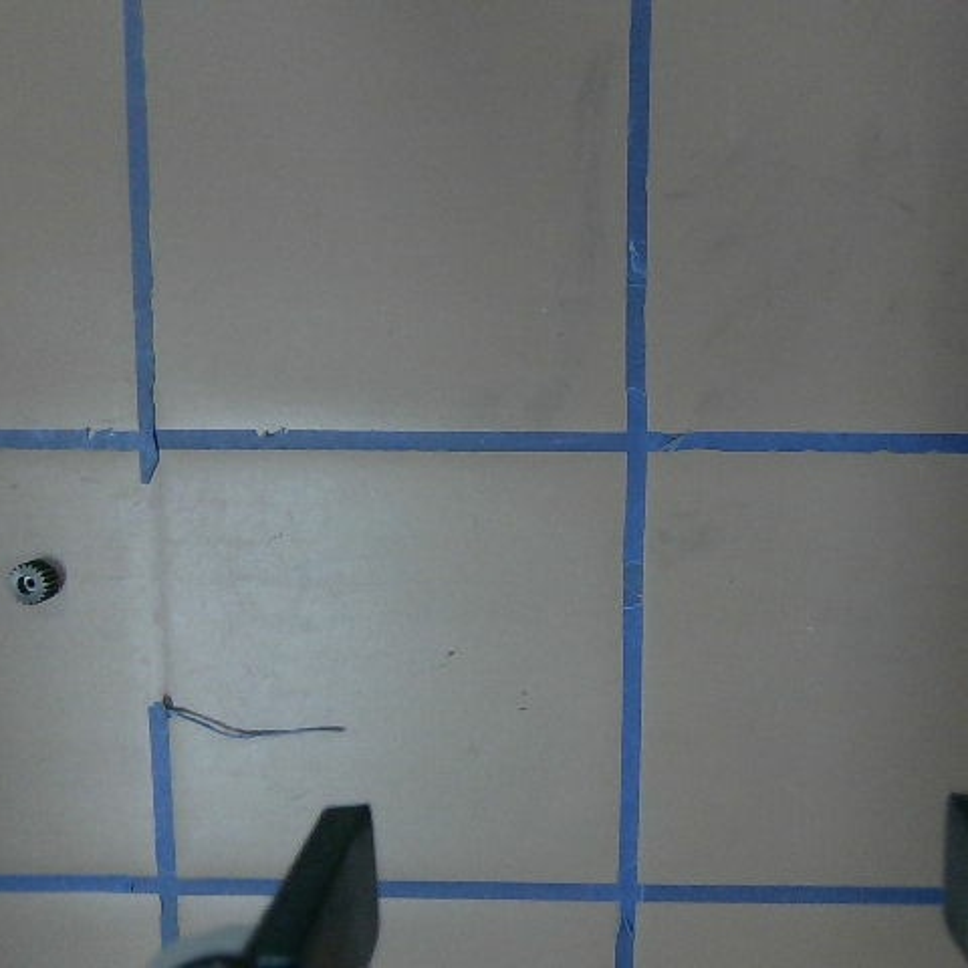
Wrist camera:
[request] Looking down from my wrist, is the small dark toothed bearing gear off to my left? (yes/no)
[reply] Yes
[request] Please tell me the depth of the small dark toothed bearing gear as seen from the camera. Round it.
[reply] 47 centimetres
